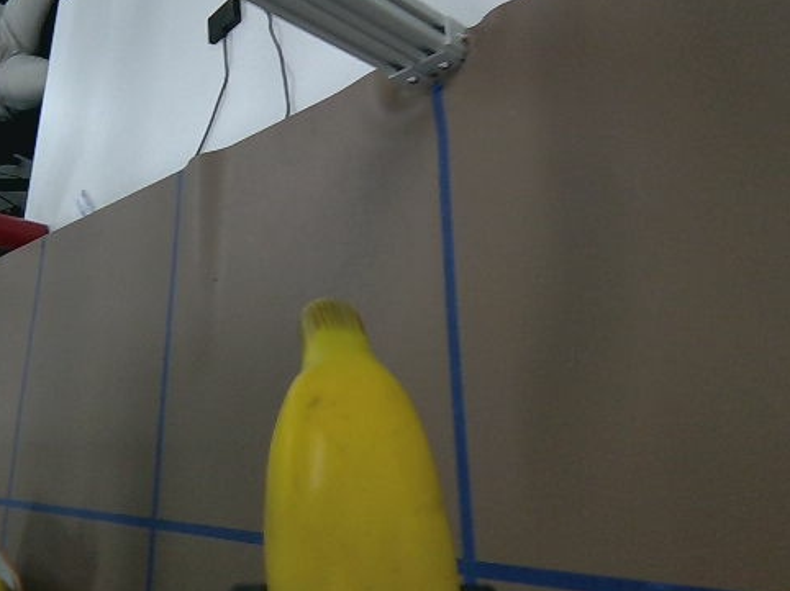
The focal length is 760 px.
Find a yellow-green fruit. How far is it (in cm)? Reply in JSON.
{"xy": [356, 527], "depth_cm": 13.0}
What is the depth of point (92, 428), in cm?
93.2
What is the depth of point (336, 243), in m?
0.67
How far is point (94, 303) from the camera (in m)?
1.01
